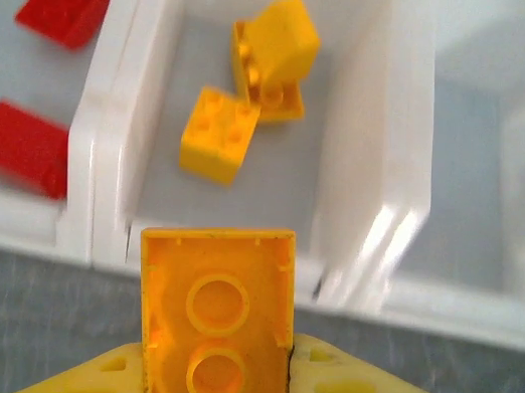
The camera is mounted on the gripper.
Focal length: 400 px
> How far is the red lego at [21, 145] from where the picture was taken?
18.8cm
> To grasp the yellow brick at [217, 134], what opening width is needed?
3.1cm
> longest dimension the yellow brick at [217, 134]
4.6cm
